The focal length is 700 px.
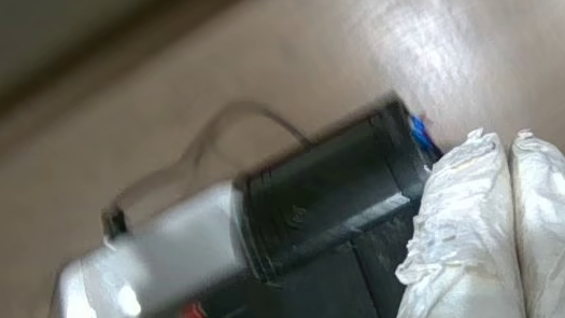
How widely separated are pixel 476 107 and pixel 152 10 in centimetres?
52.4

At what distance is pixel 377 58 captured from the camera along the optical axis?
108.6 centimetres

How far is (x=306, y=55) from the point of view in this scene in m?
1.117

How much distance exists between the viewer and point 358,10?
1097 mm

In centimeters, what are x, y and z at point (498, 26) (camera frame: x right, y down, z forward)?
(32.9, -20.4, 103.6)

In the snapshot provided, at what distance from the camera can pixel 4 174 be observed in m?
1.241

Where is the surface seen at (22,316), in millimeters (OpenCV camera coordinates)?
(-406, 255, 1230)

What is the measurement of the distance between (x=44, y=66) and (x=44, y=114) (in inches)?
3.32

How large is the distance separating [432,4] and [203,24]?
35.9 cm

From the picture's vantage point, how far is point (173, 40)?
46.21 inches

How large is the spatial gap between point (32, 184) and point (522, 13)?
81.9cm

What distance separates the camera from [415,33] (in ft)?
3.512

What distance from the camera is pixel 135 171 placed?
118.0 centimetres

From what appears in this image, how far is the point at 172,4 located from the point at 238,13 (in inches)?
4.07

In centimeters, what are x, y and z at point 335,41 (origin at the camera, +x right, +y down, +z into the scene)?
(8.6, -18.2, 110.5)

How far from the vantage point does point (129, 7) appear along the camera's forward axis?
1128mm

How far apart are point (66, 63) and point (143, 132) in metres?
0.160

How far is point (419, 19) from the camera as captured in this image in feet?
3.510
